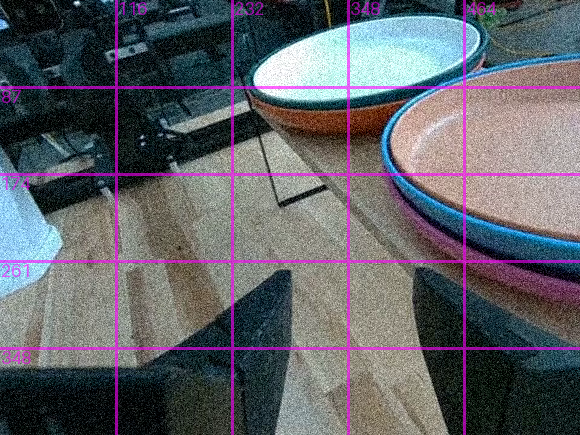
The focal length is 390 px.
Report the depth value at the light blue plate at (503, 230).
The depth of the light blue plate at (503, 230) is 12.5 cm.

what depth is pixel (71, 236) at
Pixel (71, 236) sits 54.7 cm from the camera.

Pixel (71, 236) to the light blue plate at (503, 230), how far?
Taking depth into account, pixel (71, 236) and the light blue plate at (503, 230) are 55.7 cm apart.

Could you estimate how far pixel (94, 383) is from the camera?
Relative to the camera, pixel (94, 383) sits at a depth of 3.7 cm.

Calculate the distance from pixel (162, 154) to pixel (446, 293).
Taking depth into account, pixel (162, 154) and pixel (446, 293) are 60.9 cm apart.

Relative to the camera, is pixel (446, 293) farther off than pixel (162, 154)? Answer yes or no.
No

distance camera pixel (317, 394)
From the lens, pixel (317, 394) is about 29.7 cm away.

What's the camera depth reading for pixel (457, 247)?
The camera depth at pixel (457, 247) is 14.7 cm.

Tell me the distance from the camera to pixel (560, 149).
The camera sees pixel (560, 149) at a depth of 20.1 cm.

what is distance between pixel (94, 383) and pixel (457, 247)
distance from pixel (94, 383) to pixel (457, 247) is roughly 13.8 cm

